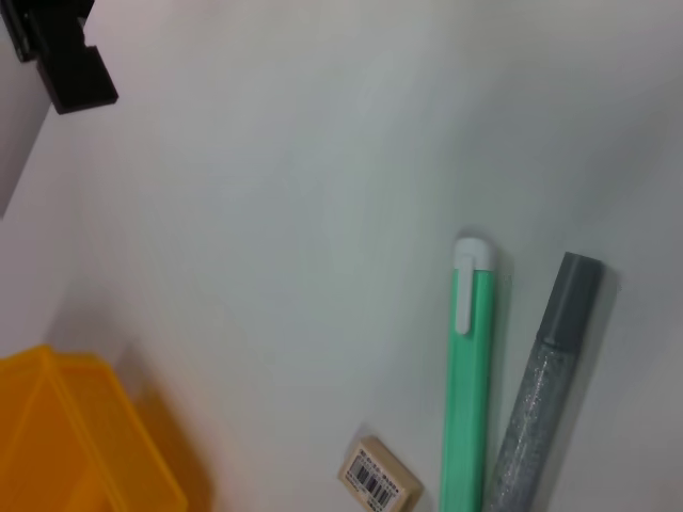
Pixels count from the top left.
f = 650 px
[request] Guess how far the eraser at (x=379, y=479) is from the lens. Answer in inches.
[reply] Maybe 11 inches.
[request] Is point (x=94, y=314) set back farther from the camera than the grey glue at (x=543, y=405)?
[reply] Yes.
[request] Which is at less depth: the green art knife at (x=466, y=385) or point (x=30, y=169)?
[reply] The nearer one is the green art knife at (x=466, y=385).
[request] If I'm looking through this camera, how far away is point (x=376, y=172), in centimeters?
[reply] It's 30 centimeters away.
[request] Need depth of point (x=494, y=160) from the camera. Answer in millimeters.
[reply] Looks like 260 millimeters.
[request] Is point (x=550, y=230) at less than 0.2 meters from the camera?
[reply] No.
